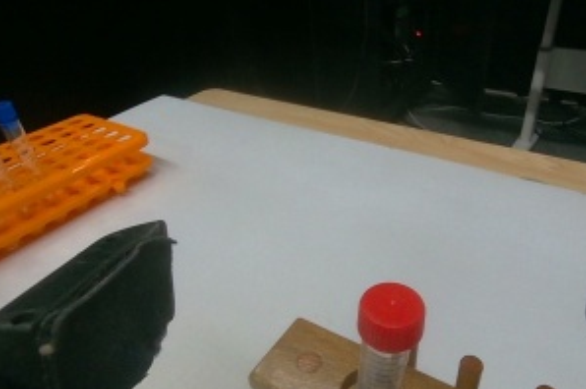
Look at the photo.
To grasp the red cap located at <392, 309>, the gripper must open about 0.02 m.
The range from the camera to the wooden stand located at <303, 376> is 0.16 m.
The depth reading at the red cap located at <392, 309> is 0.13 m.
